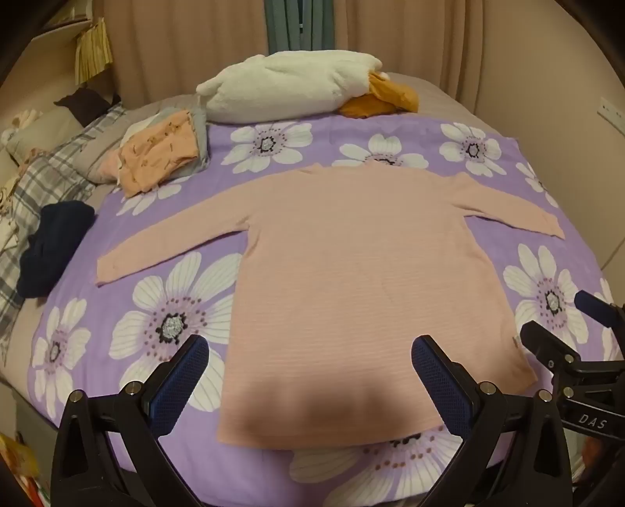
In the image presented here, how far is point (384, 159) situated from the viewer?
1.673 ft

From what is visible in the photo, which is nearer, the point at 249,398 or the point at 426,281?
the point at 249,398

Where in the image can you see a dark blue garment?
[55, 246]

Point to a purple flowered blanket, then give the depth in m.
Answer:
[164, 312], 0.290 m

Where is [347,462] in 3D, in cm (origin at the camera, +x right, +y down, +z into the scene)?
(3.4, 18.6, 17.4)

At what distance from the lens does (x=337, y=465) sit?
0.173m

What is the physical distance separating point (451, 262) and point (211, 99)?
70.0 cm

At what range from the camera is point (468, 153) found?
530mm

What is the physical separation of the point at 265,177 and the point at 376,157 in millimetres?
265

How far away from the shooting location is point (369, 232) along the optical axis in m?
0.360

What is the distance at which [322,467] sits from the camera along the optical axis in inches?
6.77

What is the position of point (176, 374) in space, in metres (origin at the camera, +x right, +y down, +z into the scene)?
(-0.051, 0.040, 0.075)

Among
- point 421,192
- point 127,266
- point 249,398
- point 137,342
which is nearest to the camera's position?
point 249,398

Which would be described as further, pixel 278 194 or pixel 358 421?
pixel 278 194

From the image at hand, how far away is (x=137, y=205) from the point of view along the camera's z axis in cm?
47.7

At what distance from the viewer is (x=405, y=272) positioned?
31.0 cm

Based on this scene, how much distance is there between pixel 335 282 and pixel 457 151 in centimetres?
56.0

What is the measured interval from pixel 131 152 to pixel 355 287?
0.661 metres

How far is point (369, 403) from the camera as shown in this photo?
211 mm
